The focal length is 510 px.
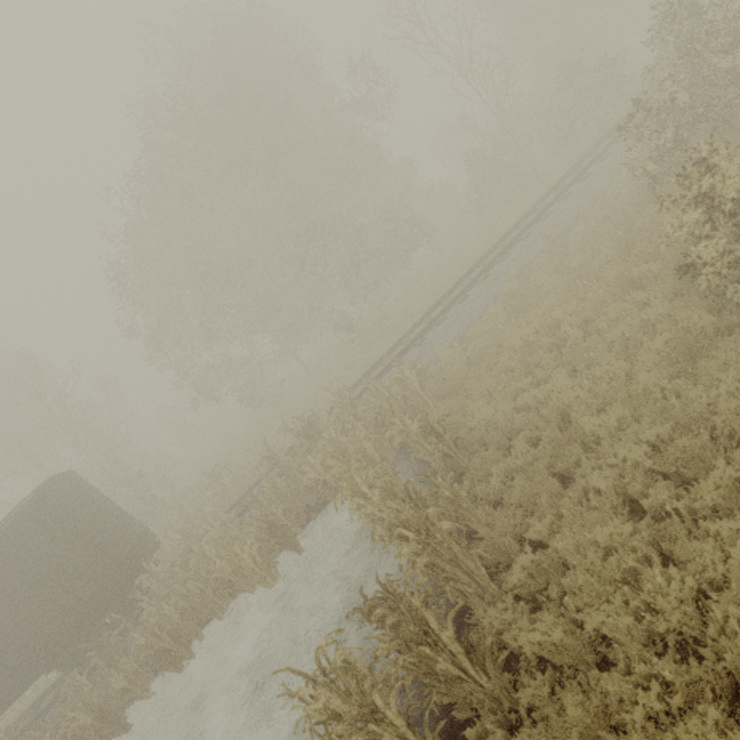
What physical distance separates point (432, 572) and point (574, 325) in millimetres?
6385

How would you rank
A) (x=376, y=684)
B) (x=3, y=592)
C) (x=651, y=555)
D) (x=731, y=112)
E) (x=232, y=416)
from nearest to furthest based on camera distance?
(x=651, y=555), (x=376, y=684), (x=731, y=112), (x=3, y=592), (x=232, y=416)

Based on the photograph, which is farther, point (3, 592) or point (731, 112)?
point (3, 592)

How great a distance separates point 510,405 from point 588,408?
202 centimetres

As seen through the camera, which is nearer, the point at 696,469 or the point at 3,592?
the point at 696,469

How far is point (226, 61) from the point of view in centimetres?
2611

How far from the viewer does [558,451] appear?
24.9 ft

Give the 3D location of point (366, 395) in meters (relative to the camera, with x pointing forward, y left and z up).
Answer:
(14.34, 0.04, -0.74)

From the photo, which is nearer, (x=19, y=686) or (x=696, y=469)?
(x=696, y=469)

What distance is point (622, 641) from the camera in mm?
4662

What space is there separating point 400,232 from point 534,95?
1576 cm

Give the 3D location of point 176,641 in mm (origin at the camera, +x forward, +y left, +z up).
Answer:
(12987, 4858, -6908)

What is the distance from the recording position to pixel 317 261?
23.2m

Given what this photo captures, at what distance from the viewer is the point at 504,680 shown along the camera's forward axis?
5.19m

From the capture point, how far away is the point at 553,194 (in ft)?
63.6

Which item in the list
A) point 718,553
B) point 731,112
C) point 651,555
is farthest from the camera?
point 731,112

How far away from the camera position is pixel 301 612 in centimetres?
1087

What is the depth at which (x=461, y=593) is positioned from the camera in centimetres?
688

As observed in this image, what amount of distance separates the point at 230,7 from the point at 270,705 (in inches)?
1326

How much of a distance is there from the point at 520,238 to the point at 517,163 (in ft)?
29.3

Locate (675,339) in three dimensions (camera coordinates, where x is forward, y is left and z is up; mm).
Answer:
(7106, -4406, 430)

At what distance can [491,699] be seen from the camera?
5.28 metres
